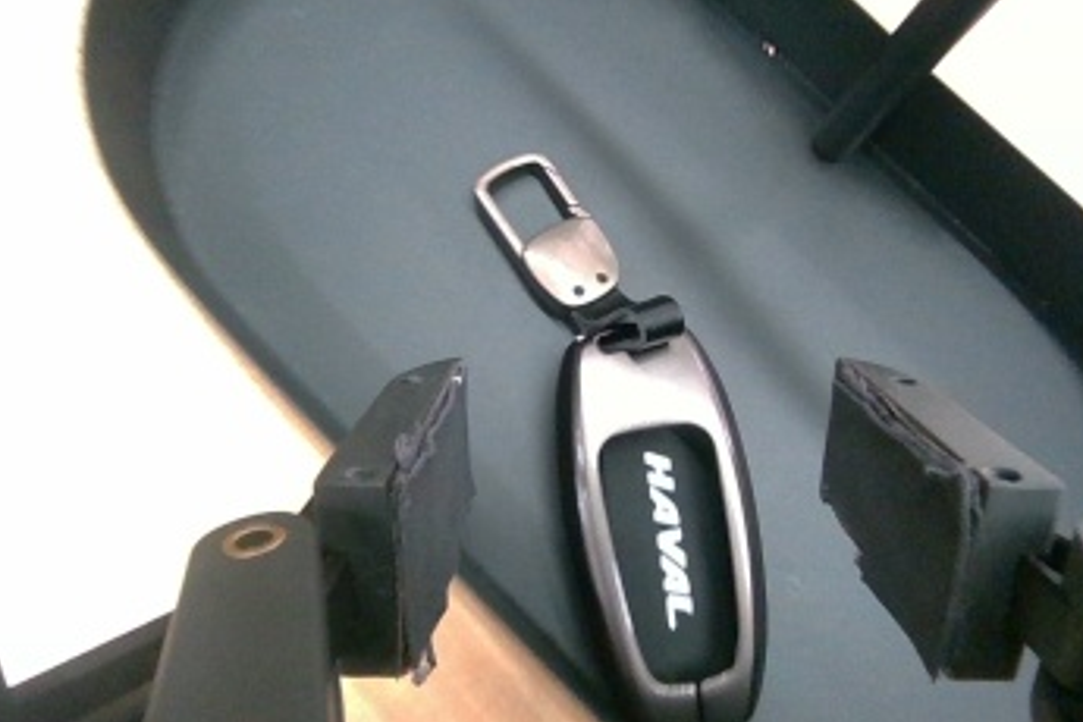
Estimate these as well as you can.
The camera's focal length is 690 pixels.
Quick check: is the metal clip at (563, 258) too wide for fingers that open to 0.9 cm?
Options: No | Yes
Yes

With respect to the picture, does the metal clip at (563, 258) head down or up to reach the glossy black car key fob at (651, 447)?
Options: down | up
down

